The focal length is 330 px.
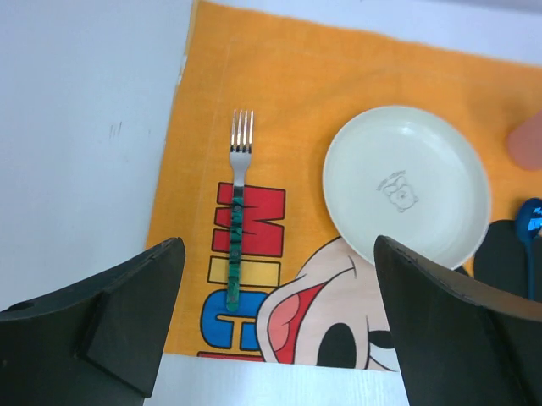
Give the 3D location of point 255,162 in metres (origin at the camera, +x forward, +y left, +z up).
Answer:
(0.371, 0.022, 0.046)

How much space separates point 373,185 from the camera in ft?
1.256

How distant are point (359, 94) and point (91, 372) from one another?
41.0cm

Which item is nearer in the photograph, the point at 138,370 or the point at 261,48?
the point at 138,370

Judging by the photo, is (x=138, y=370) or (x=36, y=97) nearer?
(x=138, y=370)

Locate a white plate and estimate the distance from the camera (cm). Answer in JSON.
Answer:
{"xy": [406, 186], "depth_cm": 38.9}

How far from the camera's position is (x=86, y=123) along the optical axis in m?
0.358

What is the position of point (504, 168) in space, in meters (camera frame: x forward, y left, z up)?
(0.419, -0.293, 0.045)

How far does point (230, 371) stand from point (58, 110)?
33.0 cm

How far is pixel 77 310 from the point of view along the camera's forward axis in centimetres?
7.3

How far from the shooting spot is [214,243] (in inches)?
13.50

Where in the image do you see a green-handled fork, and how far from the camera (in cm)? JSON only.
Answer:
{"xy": [237, 228], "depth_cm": 34.2}

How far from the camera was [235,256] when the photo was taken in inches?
13.21

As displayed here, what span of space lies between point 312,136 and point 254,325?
0.219 m

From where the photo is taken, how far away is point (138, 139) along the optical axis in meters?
0.362

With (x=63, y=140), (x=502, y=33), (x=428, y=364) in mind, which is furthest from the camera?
(x=502, y=33)

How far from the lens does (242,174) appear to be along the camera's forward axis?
364 millimetres

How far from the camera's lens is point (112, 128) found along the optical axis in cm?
36.1

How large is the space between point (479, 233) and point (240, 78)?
0.329 m
